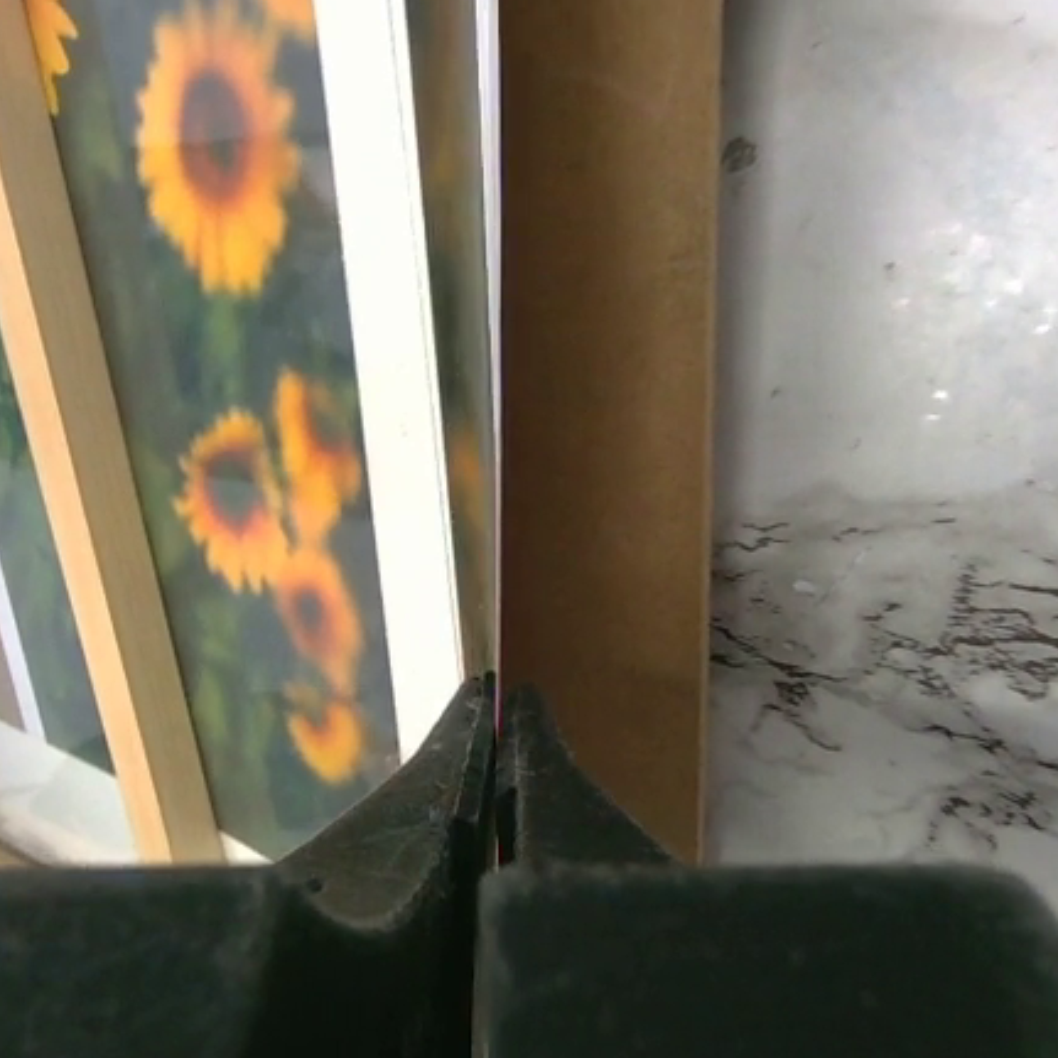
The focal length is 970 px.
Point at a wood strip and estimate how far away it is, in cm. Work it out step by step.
Pixel: (65, 347)
Endpoints: (28, 428), (117, 408)
Span in the image = sqrt((117 - 28)**2 + (428 - 408)**2) = 91 px
Real span ~ 2.4 cm
Depth = focal length * real span / span in the image = 970 * 2.4 / 91 = 25.6 cm
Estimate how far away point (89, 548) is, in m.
0.24
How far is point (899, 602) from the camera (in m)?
0.15
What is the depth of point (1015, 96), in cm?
12.4
